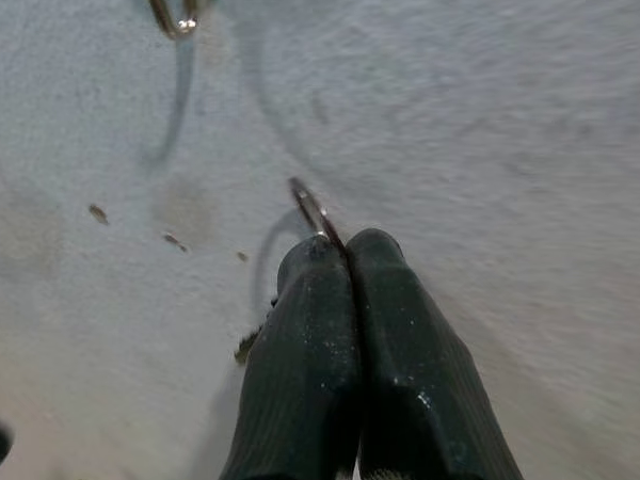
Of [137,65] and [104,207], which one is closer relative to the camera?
[137,65]

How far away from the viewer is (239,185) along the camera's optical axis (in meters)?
0.118

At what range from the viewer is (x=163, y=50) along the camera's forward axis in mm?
108

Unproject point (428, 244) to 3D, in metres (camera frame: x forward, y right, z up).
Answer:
(0.096, 0.024, -0.001)

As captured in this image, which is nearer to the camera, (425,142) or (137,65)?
(425,142)

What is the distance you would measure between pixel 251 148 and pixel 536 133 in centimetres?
6.6

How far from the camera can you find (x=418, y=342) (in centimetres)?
6.5

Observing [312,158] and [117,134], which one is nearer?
[312,158]

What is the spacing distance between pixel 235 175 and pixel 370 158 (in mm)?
40

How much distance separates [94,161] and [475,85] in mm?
119

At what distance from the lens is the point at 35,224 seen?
17.0cm

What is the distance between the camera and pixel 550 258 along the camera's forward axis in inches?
3.66

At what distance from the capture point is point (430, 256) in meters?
0.097

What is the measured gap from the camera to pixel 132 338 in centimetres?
18.0

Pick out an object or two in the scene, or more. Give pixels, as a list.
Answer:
- thin silver key ring (309,210)

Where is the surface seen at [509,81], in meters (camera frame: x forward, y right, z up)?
(0.080, 0.035, 0.029)

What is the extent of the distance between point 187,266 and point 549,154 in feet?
0.368

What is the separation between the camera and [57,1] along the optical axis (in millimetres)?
115
